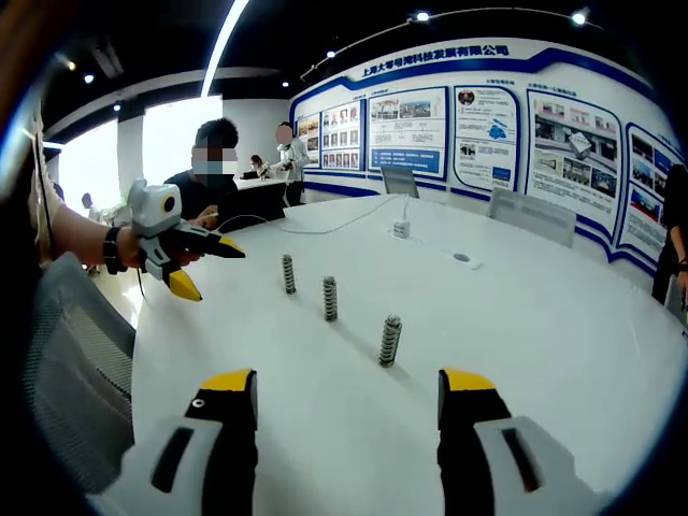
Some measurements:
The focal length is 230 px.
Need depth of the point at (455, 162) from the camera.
1.88 metres

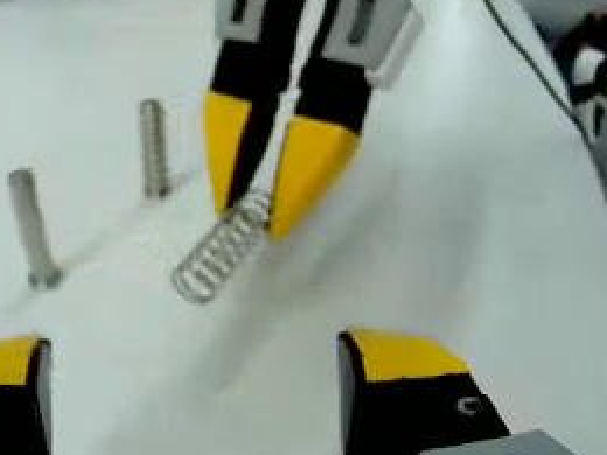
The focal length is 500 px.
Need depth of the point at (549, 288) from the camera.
0.23 metres

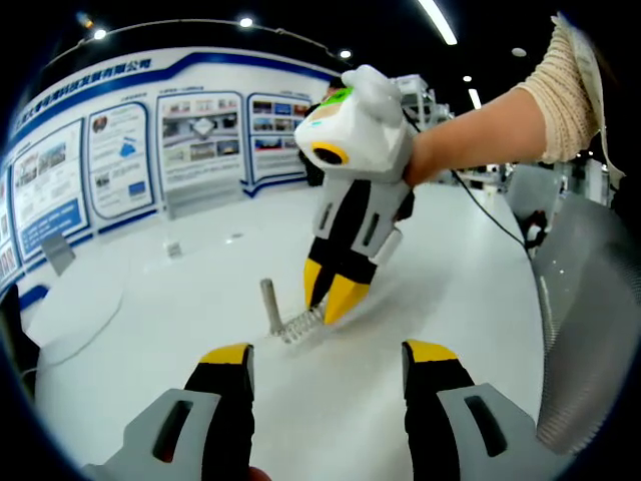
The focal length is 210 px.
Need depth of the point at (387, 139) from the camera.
0.12 metres

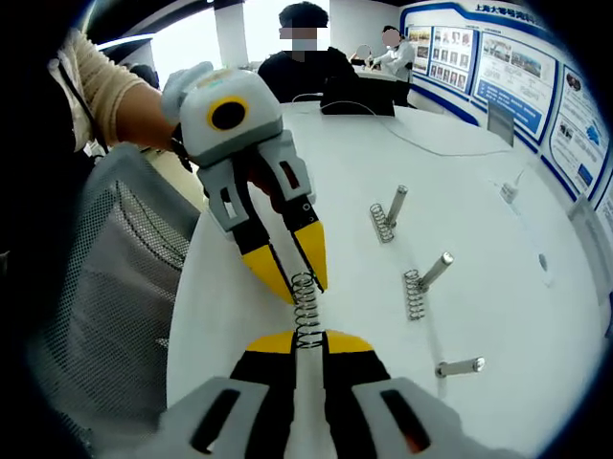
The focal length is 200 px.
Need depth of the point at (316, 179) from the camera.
0.30 metres

